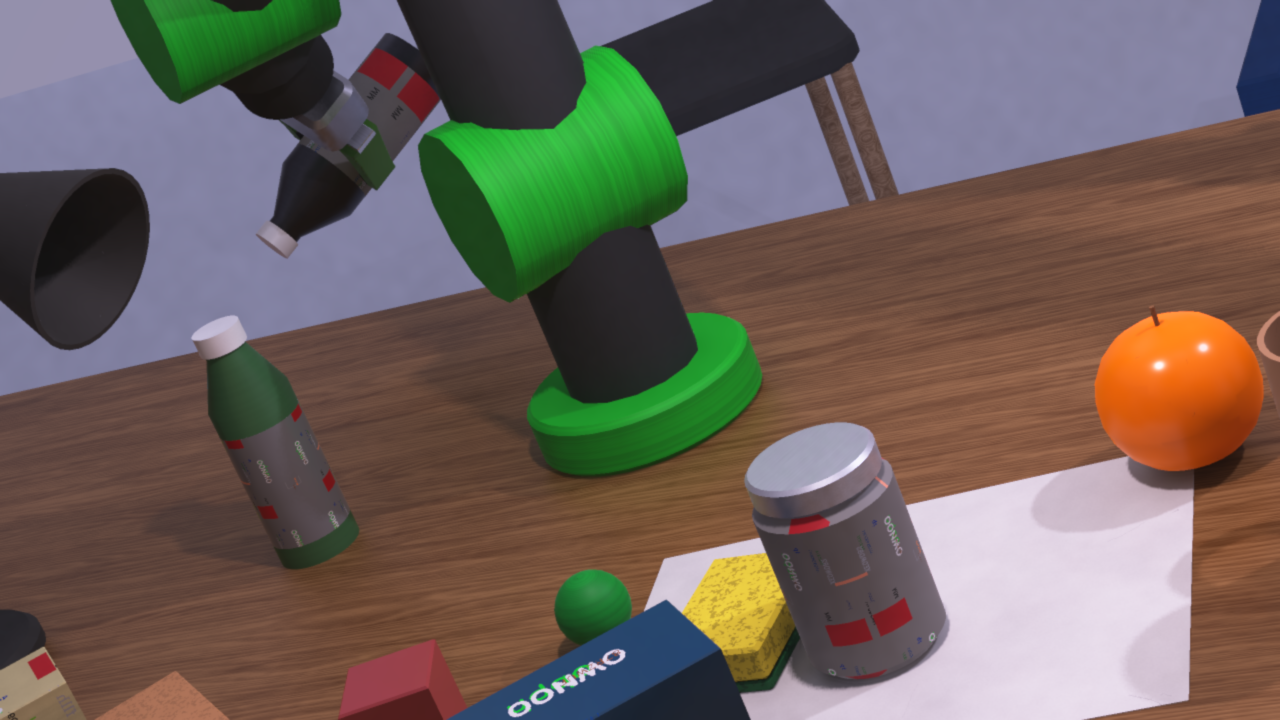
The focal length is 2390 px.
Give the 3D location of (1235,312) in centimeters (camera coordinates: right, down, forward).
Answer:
(32.5, -2.6, 130.2)

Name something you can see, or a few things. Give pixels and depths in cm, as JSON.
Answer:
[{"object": "ball", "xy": [591, 605], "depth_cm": 120.4}]

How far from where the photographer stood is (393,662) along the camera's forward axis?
46.86 inches

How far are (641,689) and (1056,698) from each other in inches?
7.07

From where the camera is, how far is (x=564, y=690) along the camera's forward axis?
1.055 metres

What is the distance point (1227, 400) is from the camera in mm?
1126

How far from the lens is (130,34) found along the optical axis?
1587 millimetres

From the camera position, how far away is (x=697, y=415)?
1.397m

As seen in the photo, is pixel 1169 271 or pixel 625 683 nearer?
pixel 625 683

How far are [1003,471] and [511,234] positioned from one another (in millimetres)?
309

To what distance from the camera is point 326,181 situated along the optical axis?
176.6 centimetres

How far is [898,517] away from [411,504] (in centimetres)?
47.7

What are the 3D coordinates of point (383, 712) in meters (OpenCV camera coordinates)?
(-0.125, 0.171, 1.160)

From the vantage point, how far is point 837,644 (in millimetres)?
1094

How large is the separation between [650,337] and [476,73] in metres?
0.188

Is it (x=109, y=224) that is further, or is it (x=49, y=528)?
(x=49, y=528)

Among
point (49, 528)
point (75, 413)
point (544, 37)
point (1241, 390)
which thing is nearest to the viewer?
point (1241, 390)

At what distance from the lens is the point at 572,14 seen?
5331 mm
